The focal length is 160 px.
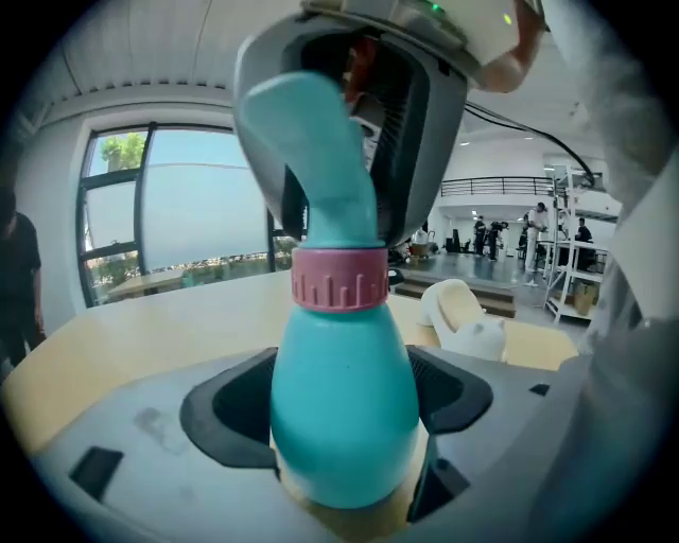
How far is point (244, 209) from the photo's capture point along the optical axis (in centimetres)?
196.4

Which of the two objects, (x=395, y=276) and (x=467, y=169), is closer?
(x=395, y=276)

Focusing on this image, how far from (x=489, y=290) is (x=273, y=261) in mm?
3385

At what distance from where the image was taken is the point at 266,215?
2163 millimetres

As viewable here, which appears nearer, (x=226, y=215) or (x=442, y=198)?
(x=226, y=215)

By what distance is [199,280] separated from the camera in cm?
171.9

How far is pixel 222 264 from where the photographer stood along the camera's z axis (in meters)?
1.90

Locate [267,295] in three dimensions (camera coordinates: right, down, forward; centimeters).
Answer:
(-22.1, 7.6, 44.8)

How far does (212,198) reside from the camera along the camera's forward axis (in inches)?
65.36

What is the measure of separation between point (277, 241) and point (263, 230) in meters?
0.27

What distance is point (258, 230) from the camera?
7.034ft

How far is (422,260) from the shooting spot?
13.925ft

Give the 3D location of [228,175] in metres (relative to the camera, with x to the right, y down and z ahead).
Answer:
(-1.548, -1.291, 1.727)

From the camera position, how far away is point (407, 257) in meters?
3.87

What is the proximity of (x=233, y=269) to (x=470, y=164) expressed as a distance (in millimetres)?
9479

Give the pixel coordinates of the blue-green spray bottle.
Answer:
(340,362)

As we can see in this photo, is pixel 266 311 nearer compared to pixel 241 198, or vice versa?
pixel 266 311

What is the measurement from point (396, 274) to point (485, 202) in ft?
24.63
